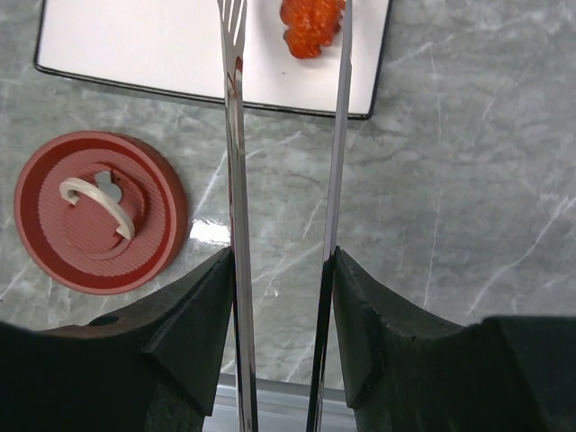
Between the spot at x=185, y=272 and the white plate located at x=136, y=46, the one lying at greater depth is the spot at x=185, y=272.
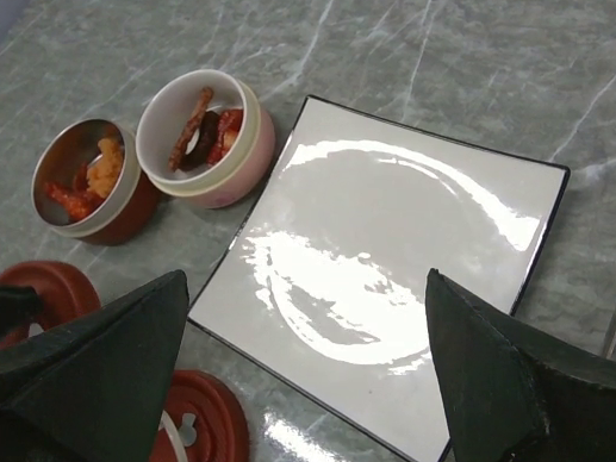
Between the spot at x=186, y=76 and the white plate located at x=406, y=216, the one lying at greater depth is the spot at x=186, y=76.
